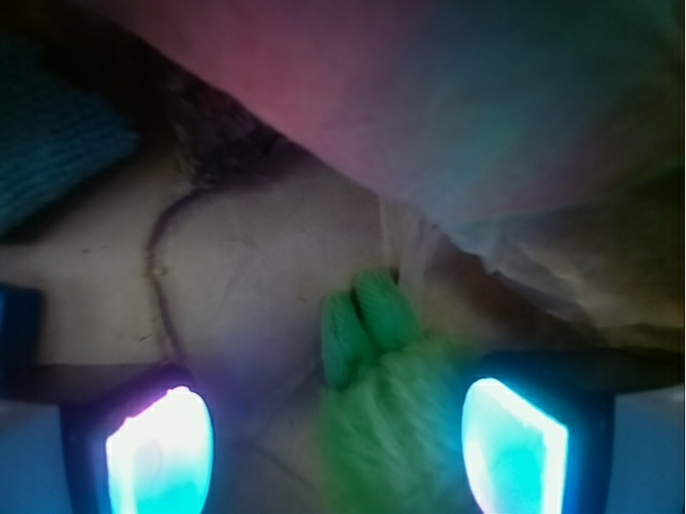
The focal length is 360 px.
Input: Camera-to-pixel (229, 395) range?
Output: ~3.2 in
Input: Estimate depth: pixel (397, 334).
Output: ~3.2 in
Input: How far away does pixel (97, 141) sit from the point where this was shot?
Output: ~2.6 in
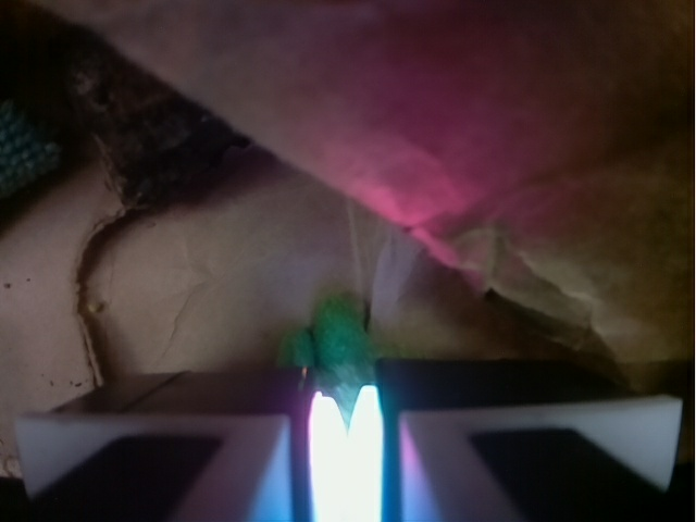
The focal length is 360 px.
Input: Camera-to-pixel (137, 251) range?
Output: ~2.8 in
Input: Estimate depth: pixel (170, 273).
Output: ~2.8 in
Input: How far away does pixel (225, 238) sit from the point where this was shot?
Output: ~2.9 in
